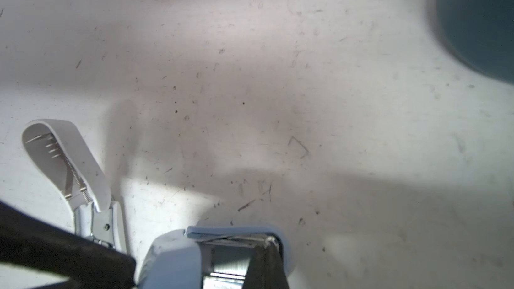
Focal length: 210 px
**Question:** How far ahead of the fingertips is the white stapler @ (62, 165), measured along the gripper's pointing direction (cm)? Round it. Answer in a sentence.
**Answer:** In the gripper's forward direction, the gap from the tips to the white stapler @ (62, 165) measures 5 cm.

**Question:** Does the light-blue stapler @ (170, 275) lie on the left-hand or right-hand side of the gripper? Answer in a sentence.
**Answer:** For alignment with the light-blue stapler @ (170, 275), the direction of travel is left.

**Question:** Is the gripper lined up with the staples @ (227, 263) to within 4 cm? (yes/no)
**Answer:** Yes

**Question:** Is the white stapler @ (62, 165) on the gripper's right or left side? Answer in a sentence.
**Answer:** Horizontally, the white stapler @ (62, 165) is offset from the gripper to the left.

